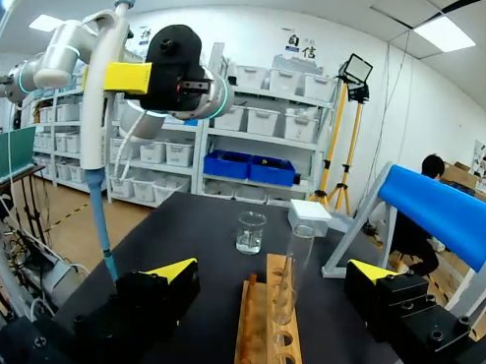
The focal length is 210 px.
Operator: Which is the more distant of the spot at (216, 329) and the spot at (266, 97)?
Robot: The farther one is the spot at (266, 97).
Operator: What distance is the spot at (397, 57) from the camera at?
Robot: Somewhere near 185 centimeters.
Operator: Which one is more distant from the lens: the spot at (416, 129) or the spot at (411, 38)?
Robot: I think the spot at (416, 129).
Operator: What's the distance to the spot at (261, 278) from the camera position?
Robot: Somewhere near 38 centimeters.
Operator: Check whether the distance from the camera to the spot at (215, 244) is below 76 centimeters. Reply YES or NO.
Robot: YES.
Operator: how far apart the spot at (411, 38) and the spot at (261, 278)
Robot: Around 297 centimeters, point to point.
